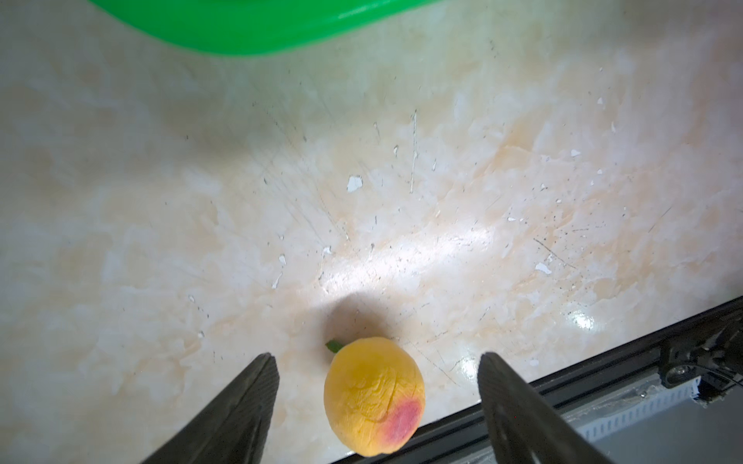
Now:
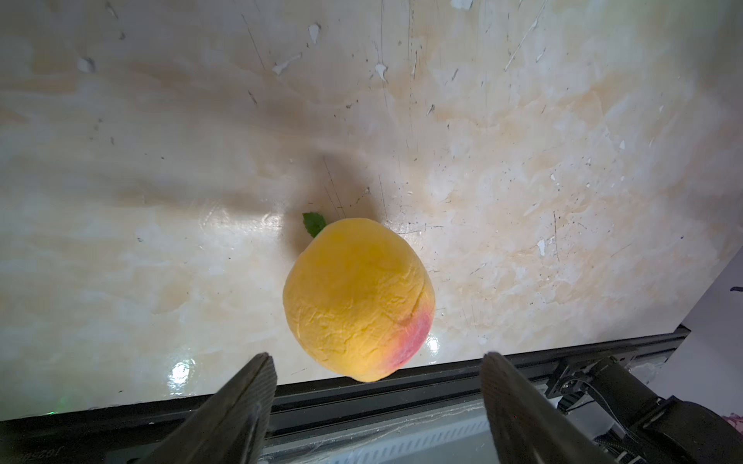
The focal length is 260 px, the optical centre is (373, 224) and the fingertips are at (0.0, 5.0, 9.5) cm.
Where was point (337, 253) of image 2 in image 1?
[336, 384]
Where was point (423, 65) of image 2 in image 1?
[352, 230]
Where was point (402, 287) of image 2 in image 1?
[375, 396]
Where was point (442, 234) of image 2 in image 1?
[432, 308]
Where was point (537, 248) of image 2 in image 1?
[538, 271]
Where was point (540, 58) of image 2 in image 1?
[435, 166]
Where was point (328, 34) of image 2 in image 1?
[289, 254]
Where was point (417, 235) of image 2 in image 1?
[411, 318]
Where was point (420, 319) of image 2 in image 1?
[399, 408]
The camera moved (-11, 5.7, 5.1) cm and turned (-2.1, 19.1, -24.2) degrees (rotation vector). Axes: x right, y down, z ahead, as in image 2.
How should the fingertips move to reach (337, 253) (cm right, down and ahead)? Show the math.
Match in image 1: (336, 384)
Lens distortion: small
Without the rotation = (336, 384) rotated by (2.1, -19.1, 24.2) degrees = (171, 343)
Parallax in x = 171 − 337 = -166 px
Pixels from centre = 171 − 373 = -202 px
Depth = (focal length × move right − pixels from centre × move ahead) / parallax = (260 × (-11) − (-202) × 5.1) / (-166) = (-2860 − (-1030.2)) / (-166) = -1829.8 / (-166) = 11.0 cm
Right of the camera = (x − centre x) × depth / focal length = (337 − 373) × 11.0 / 260 = -1.5 cm
Down from the camera = (y − centre y) × depth / focal length = (253 − 224) × 11.0 / 260 = 1.2 cm
From the fingertips = (right, down, depth) − fingertips = (-1.5, 1.2, 11.0) − (0.0, 5.0, 9.5) = (-1.5, -3.8, 1.5) cm
Would closing now pinch that exact spot? no
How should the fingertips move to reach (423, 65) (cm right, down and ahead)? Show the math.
Match in image 1: (352, 230)
Lens distortion: small
Without the rotation = (352, 230) rotated by (2.1, -19.1, 24.2) degrees = (263, 192)
Parallax in x = 263 − 423 = -160 px
Pixels from centre = 263 − 373 = -110 px
Depth = (focal length × move right − pixels from centre × move ahead) / parallax = (260 × (-11) − (-110) × 5.1) / (-160) = (-2860 − (-561)) / (-160) = -2299 / (-160) = 14.4 cm
Right of the camera ≈ 2.8 cm
Down from the camera ≈ -8.2 cm
From the fingertips = (right, down, depth) − fingertips = (2.8, -8.2, 14.4) − (0.0, 5.0, 9.5) = (2.8, -13.2, 4.9) cm
Would closing now pinch that exact spot? no
